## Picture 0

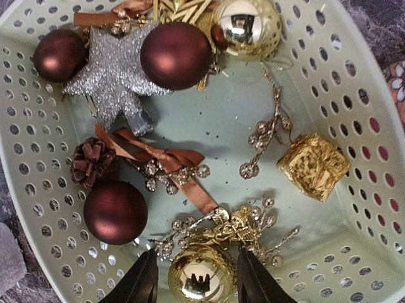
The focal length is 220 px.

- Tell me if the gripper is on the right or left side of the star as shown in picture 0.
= right
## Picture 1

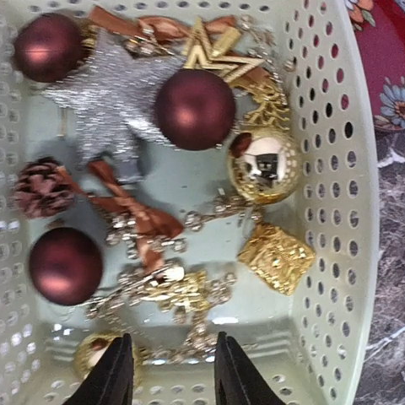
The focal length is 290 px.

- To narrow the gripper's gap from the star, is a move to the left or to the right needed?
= left
